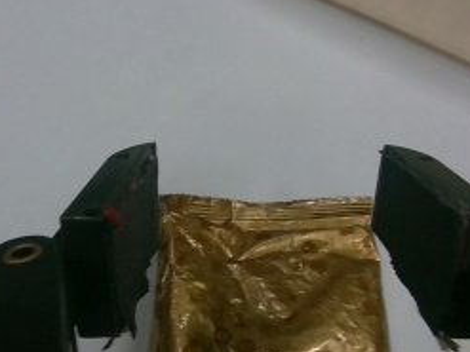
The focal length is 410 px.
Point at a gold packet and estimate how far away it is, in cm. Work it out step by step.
Pixel: (271, 307)
Endpoints: (156, 293), (379, 293)
Apparent size = 379 - 156 = 223 px
Actual size ≈ 8.1 cm
Depth = focal length · actual size / apparent size = 410 · 8.1 / 223 = 14.9 cm
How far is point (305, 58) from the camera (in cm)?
25.6
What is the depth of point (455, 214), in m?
0.073
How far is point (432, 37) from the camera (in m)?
0.256
